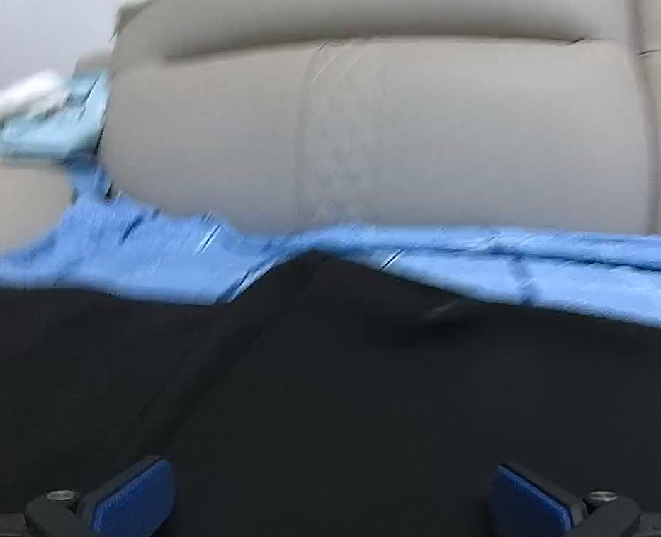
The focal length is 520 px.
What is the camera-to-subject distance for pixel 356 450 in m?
0.17

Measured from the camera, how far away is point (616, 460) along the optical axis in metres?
0.16

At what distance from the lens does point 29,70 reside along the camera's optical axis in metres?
1.07

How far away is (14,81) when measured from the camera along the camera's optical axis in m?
1.09

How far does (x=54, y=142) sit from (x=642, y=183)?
2.268 feet

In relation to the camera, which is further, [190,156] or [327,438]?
[190,156]

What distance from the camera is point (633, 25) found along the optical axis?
1.647 ft

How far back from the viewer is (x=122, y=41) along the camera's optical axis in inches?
26.94

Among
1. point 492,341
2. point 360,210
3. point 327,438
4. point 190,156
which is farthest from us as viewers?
point 190,156

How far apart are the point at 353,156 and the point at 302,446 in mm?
403

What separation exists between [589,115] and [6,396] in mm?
546

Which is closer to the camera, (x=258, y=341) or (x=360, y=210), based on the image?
(x=258, y=341)

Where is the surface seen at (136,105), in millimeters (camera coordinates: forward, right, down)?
(649, -255, -221)

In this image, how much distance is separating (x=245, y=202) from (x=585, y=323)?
1.384 ft

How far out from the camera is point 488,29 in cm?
53.0

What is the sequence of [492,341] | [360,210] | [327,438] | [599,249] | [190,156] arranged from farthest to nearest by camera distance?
[190,156] → [360,210] → [599,249] → [492,341] → [327,438]

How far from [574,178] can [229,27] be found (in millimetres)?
441

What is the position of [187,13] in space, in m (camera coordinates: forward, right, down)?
(0.627, -0.187, -0.343)

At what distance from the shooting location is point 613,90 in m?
0.49

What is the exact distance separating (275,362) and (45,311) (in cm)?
17.1

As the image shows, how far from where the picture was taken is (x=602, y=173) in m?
0.48

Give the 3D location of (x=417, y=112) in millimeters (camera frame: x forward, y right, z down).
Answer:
(519, 87, -160)

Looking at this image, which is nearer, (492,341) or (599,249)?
(492,341)
